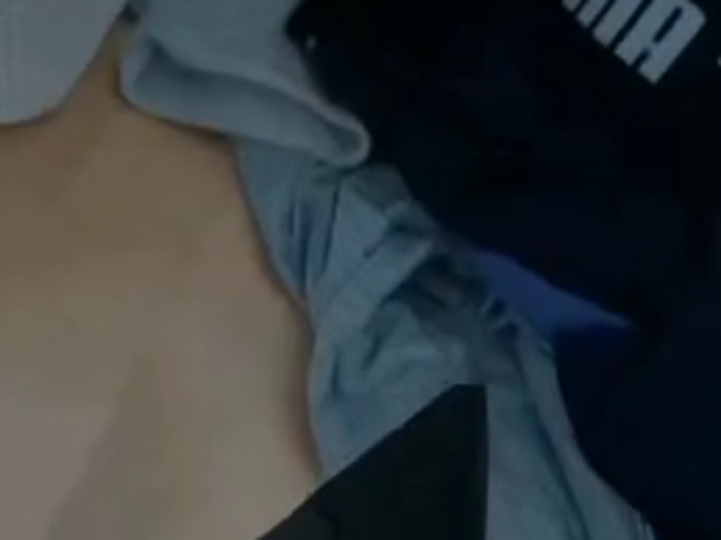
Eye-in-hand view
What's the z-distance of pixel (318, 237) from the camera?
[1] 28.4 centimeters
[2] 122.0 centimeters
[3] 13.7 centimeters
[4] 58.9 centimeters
[1] 28.4 centimeters

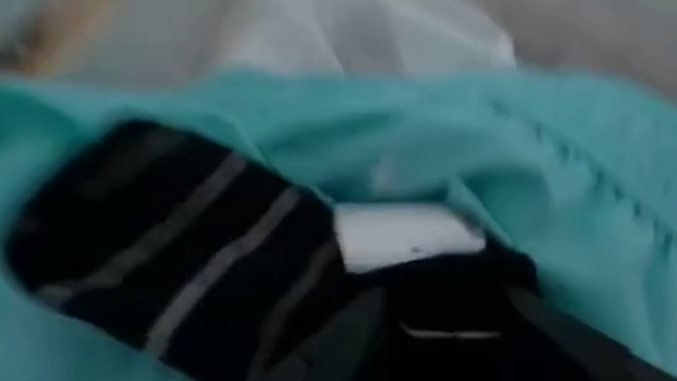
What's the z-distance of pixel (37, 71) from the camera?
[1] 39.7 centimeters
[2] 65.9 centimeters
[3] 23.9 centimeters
[3] 23.9 centimeters

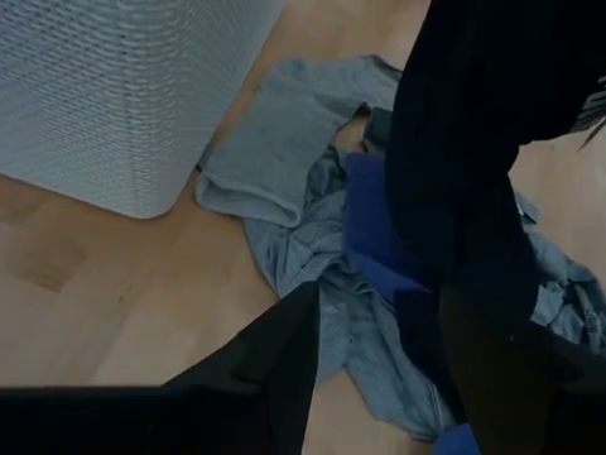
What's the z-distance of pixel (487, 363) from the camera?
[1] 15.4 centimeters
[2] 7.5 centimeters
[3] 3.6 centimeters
[2] 7.5 centimeters

